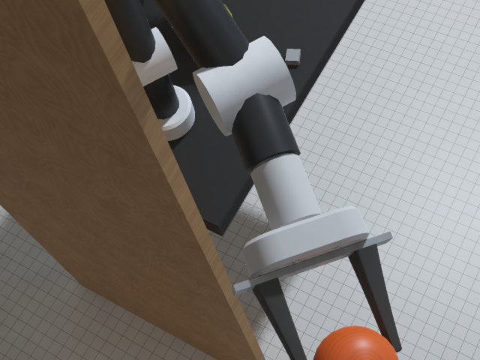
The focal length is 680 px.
Question: Find the depth of pixel x=379, y=170. Use centimetres.
Answer: Roughly 179.7 cm from the viewpoint.

Question: closest to cam between the block at x=292, y=56 and pixel x=268, y=116?
Answer: pixel x=268, y=116

Question: Let me know the depth of pixel x=447, y=4. Use centimetres.
Answer: Approximately 202.7 cm.

